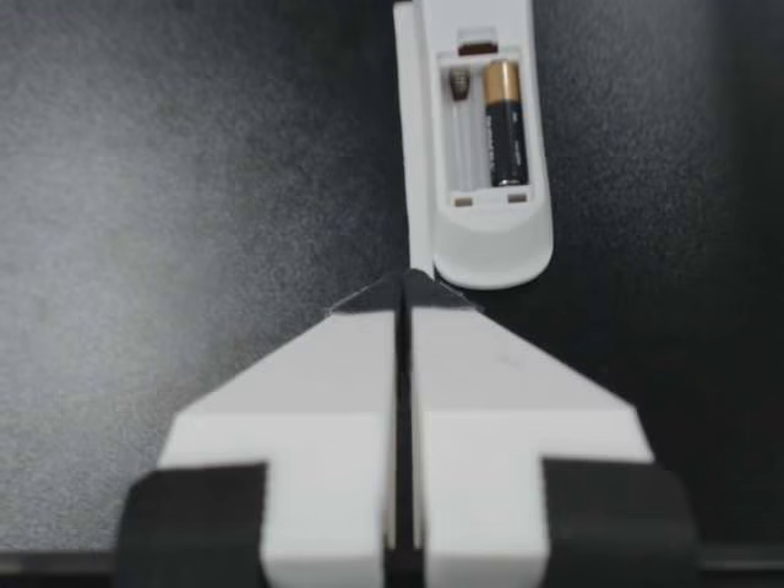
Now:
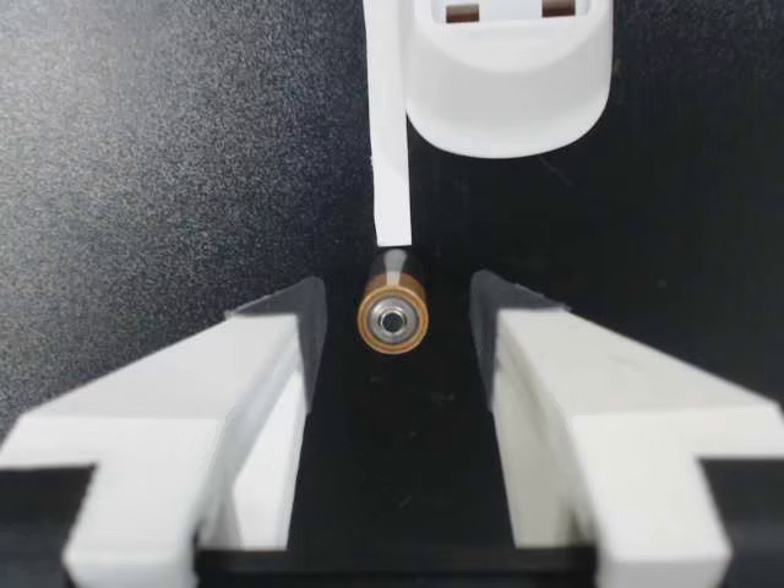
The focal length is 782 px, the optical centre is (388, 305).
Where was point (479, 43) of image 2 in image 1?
[474, 216]
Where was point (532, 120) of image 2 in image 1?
[508, 263]
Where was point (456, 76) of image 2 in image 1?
[461, 236]
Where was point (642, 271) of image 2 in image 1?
[588, 361]
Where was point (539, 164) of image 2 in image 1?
[516, 295]
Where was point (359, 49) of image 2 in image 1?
[405, 231]
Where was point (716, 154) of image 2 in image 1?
[626, 288]
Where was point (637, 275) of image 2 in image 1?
[585, 364]
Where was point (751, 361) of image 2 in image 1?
[668, 422]
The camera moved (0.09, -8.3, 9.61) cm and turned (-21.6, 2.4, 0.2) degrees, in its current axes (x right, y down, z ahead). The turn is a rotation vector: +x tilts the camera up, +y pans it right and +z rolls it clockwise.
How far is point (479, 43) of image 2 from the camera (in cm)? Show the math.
Same point in image 1: (474, 216)
Lens distortion: small
Corrected for the turn = (474, 216) rotated by (21.6, -2.4, -0.2) degrees = (448, -112)
Shift in y = -112 − 43 = -155 px
Pixels from centre = -112 − 305 = -417 px
Depth = (focal length × move down − pixels from centre × move ahead) ÷ shift = (782 × (-8.3) − (-417) × 9.61) ÷ (-155) = (-6490.6 − (-4007.37)) ÷ (-155) = -2483.23 ÷ (-155) = 16.0 cm
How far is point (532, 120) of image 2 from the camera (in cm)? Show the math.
Same point in image 1: (508, 263)
Lens distortion: small
Corrected for the turn = (508, 263) rotated by (21.6, -2.4, -0.2) degrees = (484, -53)
Shift in y = -53 − 120 = -173 px
Pixels from centre = -53 − 305 = -358 px
Depth = (focal length × move down − pixels from centre × move ahead) ÷ shift = (782 × (-8.3) − (-358) × 9.61) ÷ (-173) = (-6490.6 − (-3440.38)) ÷ (-173) = -3050.22 ÷ (-173) = 17.6 cm
